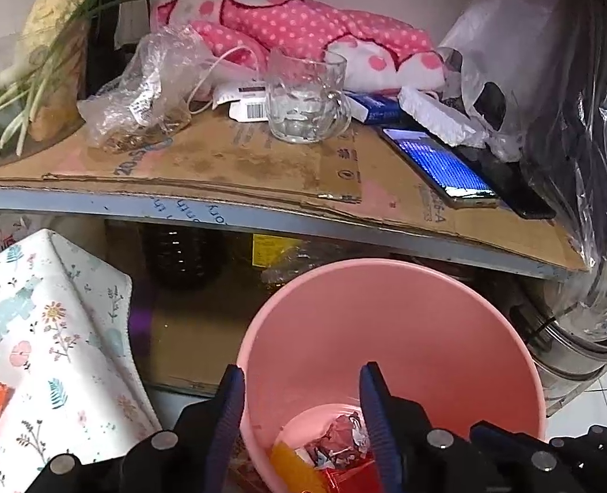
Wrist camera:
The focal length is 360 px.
Prompt: How much distance separates the camera from point (91, 421)?
A. 16.3cm B. 8.4cm C. 4.3cm D. 2.2cm
Response: A

Prompt: Is it more than 30cm from the camera to point (395, 104)?
A. No B. Yes
Response: B

Prompt: Quick check: how far is point (91, 421) from point (210, 194)?
A. 20.8cm B. 8.9cm C. 31.9cm D. 13.6cm
Response: A

Prompt: Need depth of point (170, 467) from the camera.
A. 1.6cm B. 3.3cm C. 6.6cm
Response: C

Prompt: What's the depth of point (210, 194) in this frame?
A. 20.9cm B. 14.4cm C. 9.9cm D. 30.4cm
Response: D

Prompt: I need the actual distance from point (507, 241) to point (536, 101), not the on-screen one.
A. 13.8cm B. 26.0cm C. 91.3cm D. 48.7cm
Response: B

Prompt: Seen from the camera, which is farther off, point (507, 241) or point (536, 101)?
A. point (536, 101) B. point (507, 241)
Response: A

Prompt: What's the depth to point (289, 467)?
A. 61.1cm B. 29.1cm
Response: B

